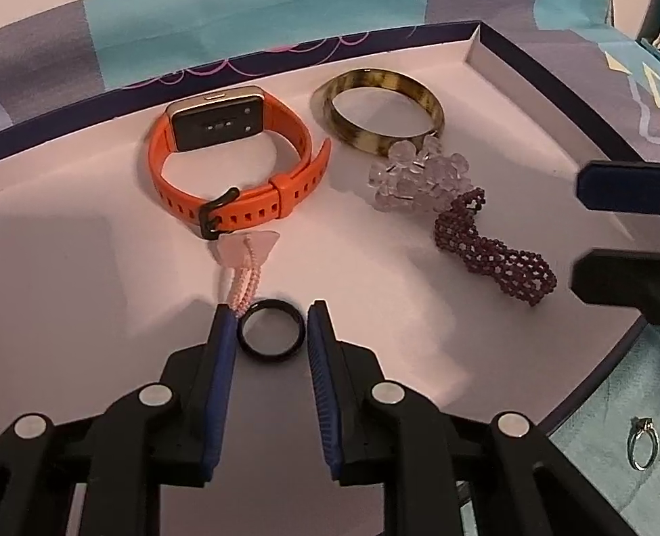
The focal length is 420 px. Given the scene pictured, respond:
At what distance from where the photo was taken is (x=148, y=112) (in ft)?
0.534

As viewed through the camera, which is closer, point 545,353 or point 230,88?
point 545,353

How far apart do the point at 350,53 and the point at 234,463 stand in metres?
0.193

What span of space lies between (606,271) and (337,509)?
0.100 meters

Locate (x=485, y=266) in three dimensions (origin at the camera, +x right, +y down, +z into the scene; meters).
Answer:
(0.060, 0.001, 0.153)

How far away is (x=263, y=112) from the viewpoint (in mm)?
170

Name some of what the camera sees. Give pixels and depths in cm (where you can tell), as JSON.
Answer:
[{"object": "tortoiseshell bangle", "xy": [377, 108]}, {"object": "pink charm", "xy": [245, 257], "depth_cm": 14.2}, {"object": "clear bead bracelet", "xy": [418, 179]}, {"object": "dark purple bead bracelet", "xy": [495, 254]}, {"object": "white tray", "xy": [49, 260], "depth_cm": 13.5}, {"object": "orange smartwatch", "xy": [231, 159], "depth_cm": 17.2}]

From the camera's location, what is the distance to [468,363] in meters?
0.138

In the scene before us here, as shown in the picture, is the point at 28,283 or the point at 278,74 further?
the point at 278,74

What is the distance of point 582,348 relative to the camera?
0.145 metres

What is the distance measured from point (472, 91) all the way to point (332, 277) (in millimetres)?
158

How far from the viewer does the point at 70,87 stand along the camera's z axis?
7.78 inches

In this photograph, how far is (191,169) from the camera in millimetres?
167

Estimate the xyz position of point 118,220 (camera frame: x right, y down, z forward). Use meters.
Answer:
(-0.083, -0.017, 0.149)

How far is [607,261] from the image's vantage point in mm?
95

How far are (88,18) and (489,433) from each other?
0.852 ft

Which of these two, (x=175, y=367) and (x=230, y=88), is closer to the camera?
(x=175, y=367)

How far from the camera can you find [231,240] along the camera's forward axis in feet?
0.467
